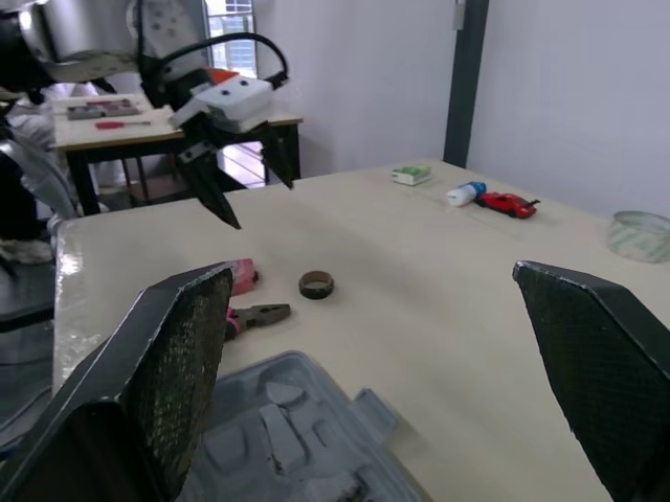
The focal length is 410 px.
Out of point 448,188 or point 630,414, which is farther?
point 448,188

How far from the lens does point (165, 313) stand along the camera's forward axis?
0.218 feet

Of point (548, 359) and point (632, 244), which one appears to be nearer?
point (548, 359)

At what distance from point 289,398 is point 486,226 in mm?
468

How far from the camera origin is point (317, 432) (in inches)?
11.50

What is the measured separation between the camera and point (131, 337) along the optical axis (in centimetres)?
6.2

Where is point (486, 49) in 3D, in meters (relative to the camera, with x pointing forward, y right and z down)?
(0.927, 0.352, -0.462)

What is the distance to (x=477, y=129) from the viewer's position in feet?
3.26

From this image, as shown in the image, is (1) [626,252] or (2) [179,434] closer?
(2) [179,434]

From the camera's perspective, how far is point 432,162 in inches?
39.62

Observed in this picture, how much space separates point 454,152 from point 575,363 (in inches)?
40.26

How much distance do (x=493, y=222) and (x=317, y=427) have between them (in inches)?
19.63

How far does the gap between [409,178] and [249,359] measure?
572mm

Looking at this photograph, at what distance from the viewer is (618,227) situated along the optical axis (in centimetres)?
57.6

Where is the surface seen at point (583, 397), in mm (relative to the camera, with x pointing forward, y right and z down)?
(74, 46, 27)

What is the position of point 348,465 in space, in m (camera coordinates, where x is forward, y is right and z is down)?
(0.267, 0.010, 0.142)

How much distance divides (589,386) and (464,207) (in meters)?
0.69

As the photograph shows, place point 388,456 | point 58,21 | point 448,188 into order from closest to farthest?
point 388,456
point 58,21
point 448,188

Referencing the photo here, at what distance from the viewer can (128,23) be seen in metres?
0.33

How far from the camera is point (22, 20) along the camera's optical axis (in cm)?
32.8

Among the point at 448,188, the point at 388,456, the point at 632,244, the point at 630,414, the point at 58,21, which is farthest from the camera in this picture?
the point at 448,188

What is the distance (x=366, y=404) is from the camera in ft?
1.01

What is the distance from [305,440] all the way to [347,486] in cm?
4.7
